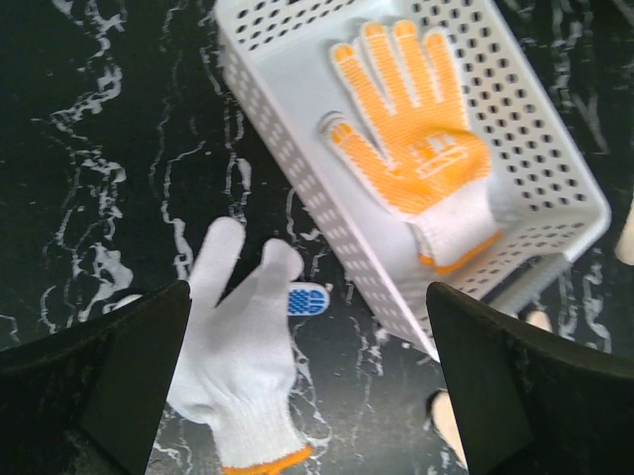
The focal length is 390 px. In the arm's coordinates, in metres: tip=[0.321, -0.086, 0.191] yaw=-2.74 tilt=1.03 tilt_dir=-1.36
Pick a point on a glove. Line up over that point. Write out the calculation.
Glove: pixel (426, 170)
Spot straight below the gripper: (247, 291)
Gap right in the image ≈ 0.153 m
Gap up in the image ≈ 0.108 m
Image right, in the arm's axes = (cos(yaw), sin(yaw)) = (cos(-2.74), sin(-2.74)) = (-0.920, -0.391)
Image up, in the arm's axes = (-sin(yaw), cos(yaw)) = (0.391, -0.920)
Move = gap right × image right + gap up × image up = 0.153 × (-0.920, -0.391) + 0.108 × (0.391, -0.920) = (-0.099, -0.159) m
Target = tip + move = (0.321, -0.086) + (-0.099, -0.159) = (0.222, -0.245) m
Length of the move = √((-0.099)² + (-0.159)²) = 0.187 m
Already lined up (within 0.02 m)? 0.187 ≥ 0.02, so no
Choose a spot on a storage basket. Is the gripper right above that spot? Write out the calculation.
Storage basket: pixel (551, 210)
Spot straight below the gripper: (247, 291)
Gap right in the image ≈ 0.280 m
Gap up in the image ≈ 0.078 m
Image right, in the arm's axes = (cos(yaw), sin(yaw)) = (cos(-2.74), sin(-2.74)) = (-0.920, -0.391)
Image up, in the arm's axes = (-sin(yaw), cos(yaw)) = (0.391, -0.920)
Move = gap right × image right + gap up × image up = 0.280 × (-0.920, -0.391) + 0.078 × (0.391, -0.920) = (-0.227, -0.181) m
Target = tip + move = (0.321, -0.086) + (-0.227, -0.181) = (0.094, -0.267) m
Length of the move = √((-0.227)² + (-0.181)²) = 0.290 m
Lined up (within 0.02 m)? 0.290 ≥ 0.02, so no
